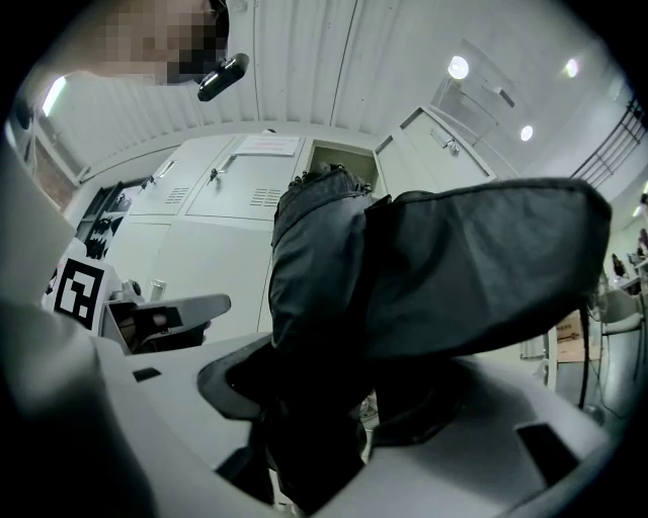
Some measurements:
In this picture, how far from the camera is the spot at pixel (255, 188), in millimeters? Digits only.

367

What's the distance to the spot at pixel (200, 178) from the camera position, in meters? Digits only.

0.362

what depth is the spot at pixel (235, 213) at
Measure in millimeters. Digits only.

326

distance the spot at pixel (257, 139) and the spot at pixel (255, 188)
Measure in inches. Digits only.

12.0

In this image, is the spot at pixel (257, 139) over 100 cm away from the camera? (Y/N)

N.

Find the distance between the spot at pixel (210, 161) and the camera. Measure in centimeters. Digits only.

39.9

